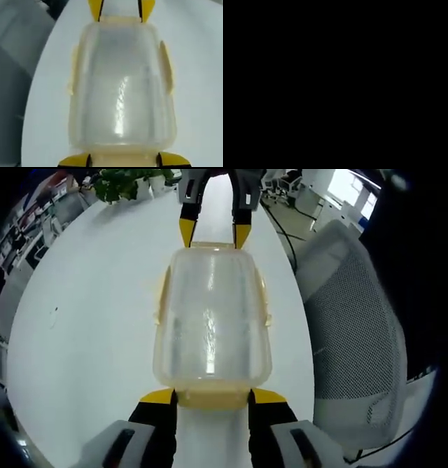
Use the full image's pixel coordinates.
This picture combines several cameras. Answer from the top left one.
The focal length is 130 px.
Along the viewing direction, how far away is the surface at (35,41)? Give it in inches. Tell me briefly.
Roughly 11.5 in.
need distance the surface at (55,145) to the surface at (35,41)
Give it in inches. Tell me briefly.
Close to 10.0 in.
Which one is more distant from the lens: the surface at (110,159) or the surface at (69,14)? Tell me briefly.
The surface at (69,14) is further.
